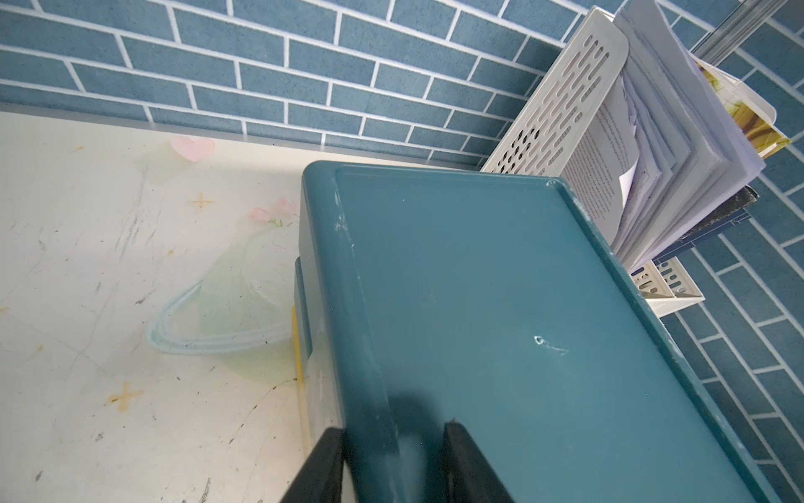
To touch the white perforated book rack located at column 537, row 145, the robot must shift its gripper 0.20 meters right, 0.05 meters up and 0.35 meters forward.
